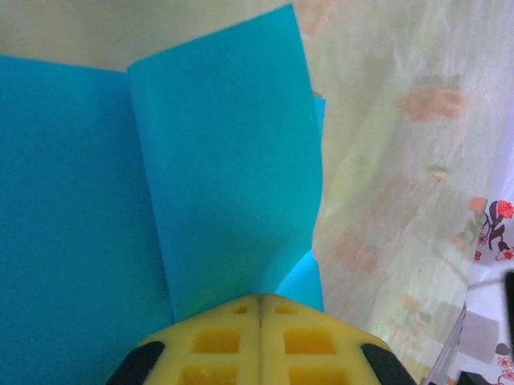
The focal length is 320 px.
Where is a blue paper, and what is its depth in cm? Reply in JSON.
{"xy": [223, 100], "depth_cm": 6.6}
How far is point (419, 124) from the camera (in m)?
0.179
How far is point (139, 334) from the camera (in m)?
0.067
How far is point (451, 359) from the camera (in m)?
0.545
